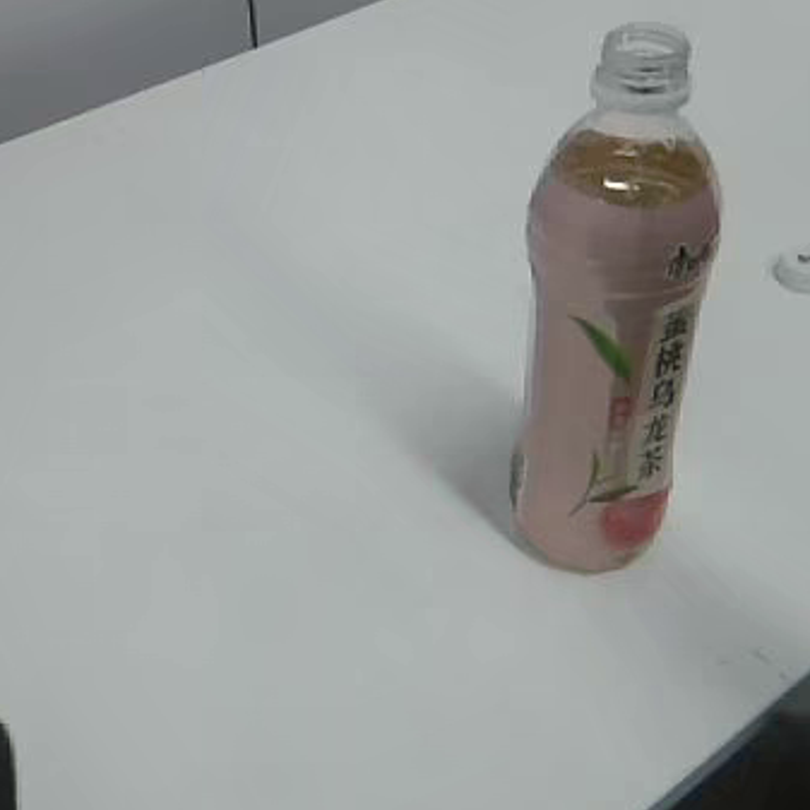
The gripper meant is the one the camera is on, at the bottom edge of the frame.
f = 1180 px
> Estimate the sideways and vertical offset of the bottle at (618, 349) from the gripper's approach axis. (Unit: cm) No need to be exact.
Go 8 centimeters right and 3 centimeters down.
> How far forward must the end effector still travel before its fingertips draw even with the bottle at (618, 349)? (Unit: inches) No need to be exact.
About 11 inches along the axis.
